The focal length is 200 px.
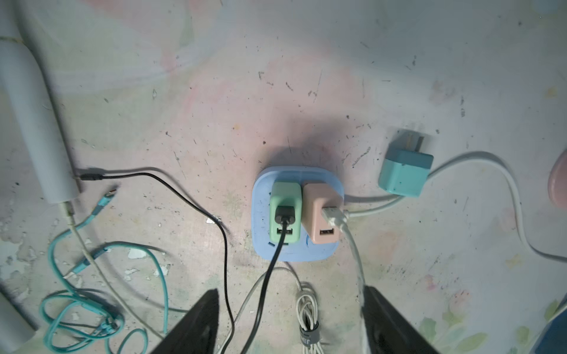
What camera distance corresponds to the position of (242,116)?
213 millimetres

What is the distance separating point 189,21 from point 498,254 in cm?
45.7

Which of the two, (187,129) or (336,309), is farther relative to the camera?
(336,309)

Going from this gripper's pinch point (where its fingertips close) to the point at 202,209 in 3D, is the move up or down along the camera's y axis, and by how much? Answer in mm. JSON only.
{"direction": "up", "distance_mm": 22}

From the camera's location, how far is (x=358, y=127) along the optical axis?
22.3 cm

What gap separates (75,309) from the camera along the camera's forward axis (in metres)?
0.258

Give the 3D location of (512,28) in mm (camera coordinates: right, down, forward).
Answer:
(236, -152, 208)

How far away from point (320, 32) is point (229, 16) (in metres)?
0.090

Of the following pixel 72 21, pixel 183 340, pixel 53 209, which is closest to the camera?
pixel 183 340

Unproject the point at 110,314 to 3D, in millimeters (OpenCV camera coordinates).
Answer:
(-222, 154, 250)

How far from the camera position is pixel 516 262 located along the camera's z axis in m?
0.276

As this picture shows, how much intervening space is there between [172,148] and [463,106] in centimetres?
32.6

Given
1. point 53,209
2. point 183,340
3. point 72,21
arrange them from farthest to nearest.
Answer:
point 53,209 → point 72,21 → point 183,340

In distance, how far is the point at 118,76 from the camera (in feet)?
0.647

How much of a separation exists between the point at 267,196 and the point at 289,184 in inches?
1.31

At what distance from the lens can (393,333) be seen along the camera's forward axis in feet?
0.223

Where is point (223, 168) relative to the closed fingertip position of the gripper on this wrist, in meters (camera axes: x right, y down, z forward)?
(-0.072, -0.067, 0.130)

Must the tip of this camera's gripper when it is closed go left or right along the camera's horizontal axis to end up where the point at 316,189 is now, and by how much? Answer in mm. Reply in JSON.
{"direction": "right", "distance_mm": 26}

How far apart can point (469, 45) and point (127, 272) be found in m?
0.462

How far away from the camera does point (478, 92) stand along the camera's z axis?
0.221 m

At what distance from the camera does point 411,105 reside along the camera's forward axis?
0.221 meters

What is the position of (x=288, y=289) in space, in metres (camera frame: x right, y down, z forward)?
(0.003, 0.133, 0.267)

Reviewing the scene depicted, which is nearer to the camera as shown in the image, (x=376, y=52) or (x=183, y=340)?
(x=183, y=340)

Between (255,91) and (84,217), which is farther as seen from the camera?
(84,217)

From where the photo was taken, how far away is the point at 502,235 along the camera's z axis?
0.265 meters

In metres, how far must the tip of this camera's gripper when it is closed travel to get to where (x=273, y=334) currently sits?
0.240

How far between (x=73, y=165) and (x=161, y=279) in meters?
0.151
